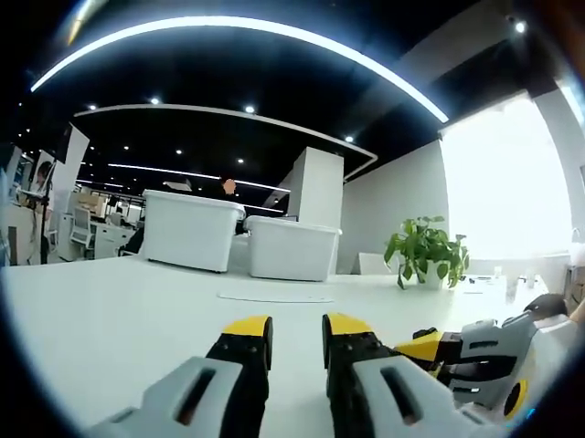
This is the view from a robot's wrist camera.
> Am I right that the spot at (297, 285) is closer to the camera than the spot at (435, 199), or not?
yep
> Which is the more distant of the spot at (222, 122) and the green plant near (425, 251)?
It's the spot at (222, 122).
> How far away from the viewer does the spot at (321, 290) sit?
I'd say 0.63 m.
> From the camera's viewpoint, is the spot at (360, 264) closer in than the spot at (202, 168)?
yep
